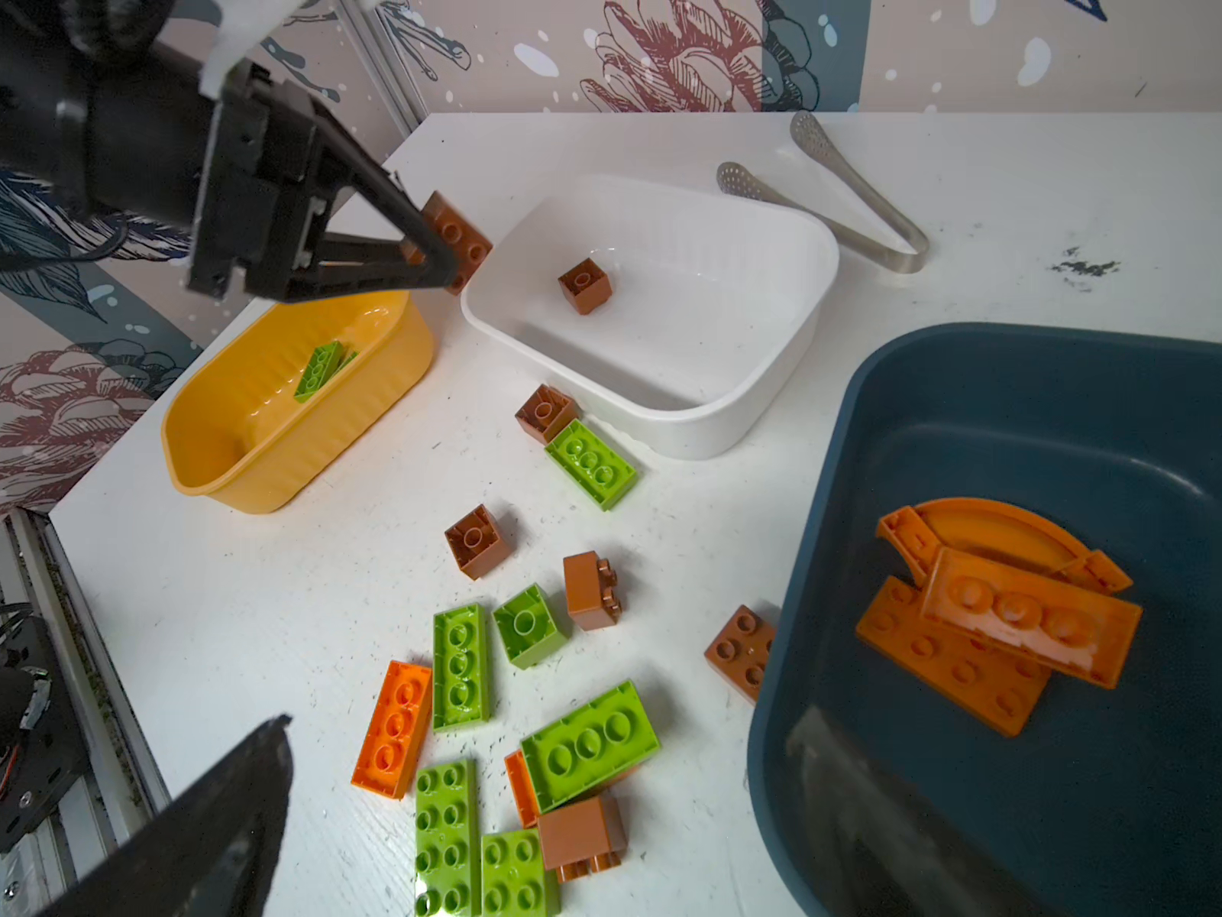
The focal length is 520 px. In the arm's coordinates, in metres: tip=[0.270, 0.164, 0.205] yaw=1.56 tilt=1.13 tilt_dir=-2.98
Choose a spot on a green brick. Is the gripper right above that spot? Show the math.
Green brick: pixel (599, 740)
Spot straight below the gripper: (689, 809)
Gap right in the picture ≈ -0.034 m
Gap up in the picture ≈ 0.027 m
Picture right, in the arm's axes = (cos(yaw), sin(yaw)) = (cos(1.56), sin(1.56)) = (0.011, 1.000)
Picture up, in the arm's axes = (-sin(yaw), cos(yaw)) = (-1.000, 0.011)
Move = gap right * picture right + gap up * picture up = -0.034 * (0.011, 1.000) + 0.027 * (-1.000, 0.011) = (-0.027, -0.034) m
New position = tip + move = (0.270, 0.164) + (-0.027, -0.034) = (0.243, 0.130) m
Length of the move = sqrt((-0.027)^2 + (-0.034)^2) = 0.043 m
Lined up (within 0.02 m)? 0.043 >= 0.02, so no
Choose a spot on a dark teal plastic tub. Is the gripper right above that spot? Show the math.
Dark teal plastic tub: pixel (1123, 434)
Spot straight below the gripper: (689, 809)
Gap right in the picture ≈ 0.226 m
Gap up in the picture ≈ 0.128 m
Picture right, in the arm's axes = (cos(yaw), sin(yaw)) = (cos(1.56), sin(1.56)) = (0.011, 1.000)
Picture up, in the arm's axes = (-sin(yaw), cos(yaw)) = (-1.000, 0.011)
Move = gap right * picture right + gap up * picture up = 0.226 * (0.011, 1.000) + 0.128 * (-1.000, 0.011) = (-0.126, 0.227) m
New position = tip + move = (0.270, 0.164) + (-0.126, 0.227) = (0.144, 0.391) m
Length of the move = sqrt((-0.126)^2 + 0.227^2) = 0.260 m
Lined up (within 0.02 m)? 0.260 >= 0.02, so no
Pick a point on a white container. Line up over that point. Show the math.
White container: pixel (675, 364)
Spot straight below the gripper: (689, 809)
Gap right in the picture ≈ 0.035 m, after correcting for the viewing angle (in raw pixels, the point is left of the landing spot)
Gap up in the picture ≈ 0.250 m
Picture right, in the arm's axes = (cos(yaw), sin(yaw)) = (cos(1.56), sin(1.56)) = (0.011, 1.000)
Picture up, in the arm's axes = (-sin(yaw), cos(yaw)) = (-1.000, 0.011)
Move = gap right * picture right + gap up * picture up = 0.035 * (0.011, 1.000) + 0.250 * (-1.000, 0.011) = (-0.250, 0.038) m
New position = tip + move = (0.270, 0.164) + (-0.250, 0.038) = (0.020, 0.202) m
Length of the move = sqrt((-0.250)^2 + 0.038^2) = 0.253 m
Lined up before the move (within 0.02 m)? 0.253 >= 0.02, so no
